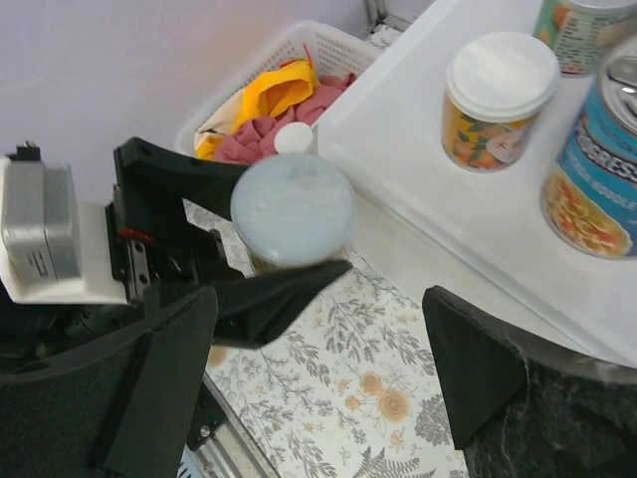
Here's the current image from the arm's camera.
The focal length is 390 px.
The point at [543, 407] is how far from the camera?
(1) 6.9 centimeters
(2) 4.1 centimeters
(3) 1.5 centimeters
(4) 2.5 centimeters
(1) 6.9 centimeters
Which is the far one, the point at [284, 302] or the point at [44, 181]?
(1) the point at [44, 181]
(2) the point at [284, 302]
(2) the point at [284, 302]
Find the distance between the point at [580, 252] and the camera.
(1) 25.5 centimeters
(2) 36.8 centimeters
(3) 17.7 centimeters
(1) 25.5 centimeters
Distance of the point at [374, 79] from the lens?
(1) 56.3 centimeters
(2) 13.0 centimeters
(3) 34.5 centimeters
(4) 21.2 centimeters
(3) 34.5 centimeters
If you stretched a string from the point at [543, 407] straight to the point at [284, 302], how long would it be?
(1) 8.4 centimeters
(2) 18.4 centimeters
(2) 18.4 centimeters
